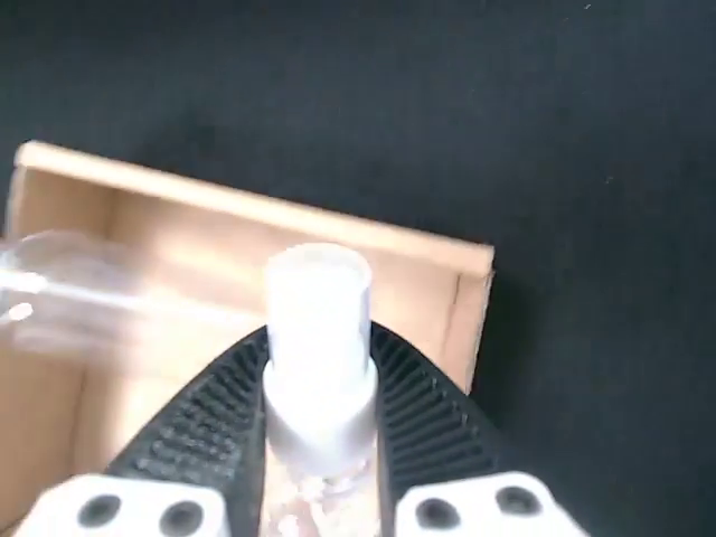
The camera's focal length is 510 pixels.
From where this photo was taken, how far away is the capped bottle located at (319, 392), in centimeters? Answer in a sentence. The distance between the lens and the capped bottle located at (319, 392) is 10.4 cm.
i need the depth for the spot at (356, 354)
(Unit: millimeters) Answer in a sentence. Looking through the camera, the spot at (356, 354) is about 104 mm away.
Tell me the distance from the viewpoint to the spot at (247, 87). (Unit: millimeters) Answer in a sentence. The range from the camera to the spot at (247, 87) is 201 mm.
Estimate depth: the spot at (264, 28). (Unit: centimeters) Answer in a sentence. The camera sees the spot at (264, 28) at a depth of 19.9 cm.
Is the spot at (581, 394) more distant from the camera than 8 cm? Yep.
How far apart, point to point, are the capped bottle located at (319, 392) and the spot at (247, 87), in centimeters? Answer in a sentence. The distance of the capped bottle located at (319, 392) from the spot at (247, 87) is about 14.1 cm.
